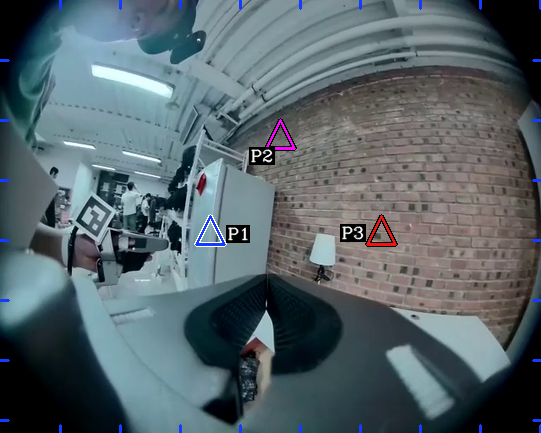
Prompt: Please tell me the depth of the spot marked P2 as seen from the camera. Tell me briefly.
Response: Maybe 125.1 cm.

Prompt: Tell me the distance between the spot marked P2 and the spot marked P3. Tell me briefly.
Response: Roughly 125.3 cm.

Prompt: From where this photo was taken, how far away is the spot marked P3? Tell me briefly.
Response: Depth: 58.2 cm.

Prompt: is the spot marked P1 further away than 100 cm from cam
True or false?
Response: false

